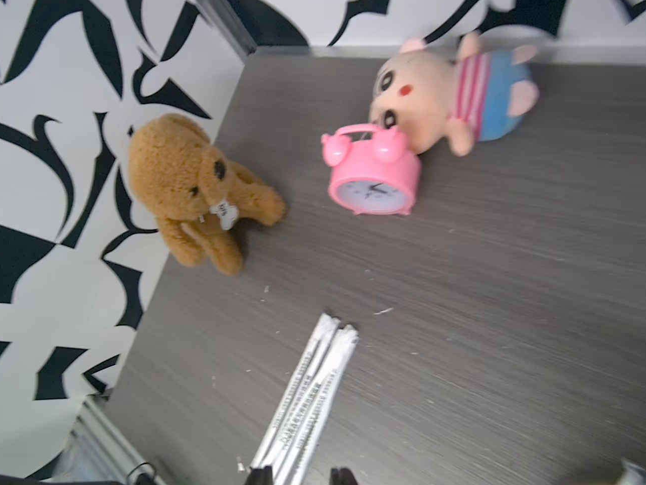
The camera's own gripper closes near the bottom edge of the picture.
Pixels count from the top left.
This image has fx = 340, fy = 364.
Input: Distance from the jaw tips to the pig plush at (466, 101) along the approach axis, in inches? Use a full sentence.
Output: Looking down the gripper's axis, the fingertips are behind the pig plush at (466, 101) by 13.5in.
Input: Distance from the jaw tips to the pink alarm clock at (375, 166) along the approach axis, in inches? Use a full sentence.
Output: Looking down the gripper's axis, the fingertips are behind the pink alarm clock at (375, 166) by 12.4in.
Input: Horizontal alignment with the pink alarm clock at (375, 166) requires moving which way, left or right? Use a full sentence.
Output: The lateral correction needed for the pink alarm clock at (375, 166) is to the right.
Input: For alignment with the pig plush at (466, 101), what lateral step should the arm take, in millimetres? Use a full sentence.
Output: In the left-right direction, the pig plush at (466, 101) is displaced from the claw by 167mm right.
